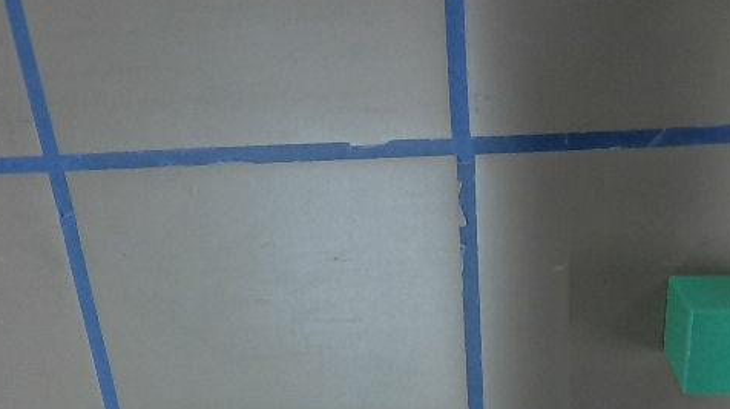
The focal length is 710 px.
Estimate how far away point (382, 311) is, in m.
0.430
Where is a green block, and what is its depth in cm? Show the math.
Location: (724, 320)
Edges: (726, 276), (726, 394)
Span in the image = 394 - 276 = 118 px
Actual span ≈ 6.4 cm
Depth = focal length · actual span / span in the image = 710 · 6.4 / 118 = 38.5 cm
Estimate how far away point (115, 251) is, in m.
0.433
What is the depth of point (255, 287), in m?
0.432
